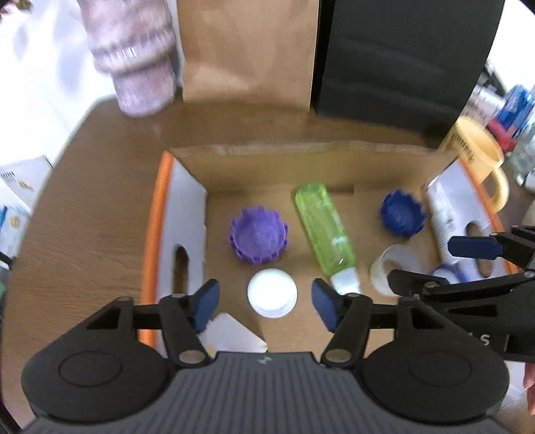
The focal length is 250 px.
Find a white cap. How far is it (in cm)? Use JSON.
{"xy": [272, 289], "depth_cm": 20.2}
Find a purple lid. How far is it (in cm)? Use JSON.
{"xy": [259, 234], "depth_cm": 22.2}
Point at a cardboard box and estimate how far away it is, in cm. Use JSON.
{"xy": [203, 184], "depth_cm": 24.8}
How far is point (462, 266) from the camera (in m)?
0.219
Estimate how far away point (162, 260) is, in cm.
16.5
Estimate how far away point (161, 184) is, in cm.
18.4
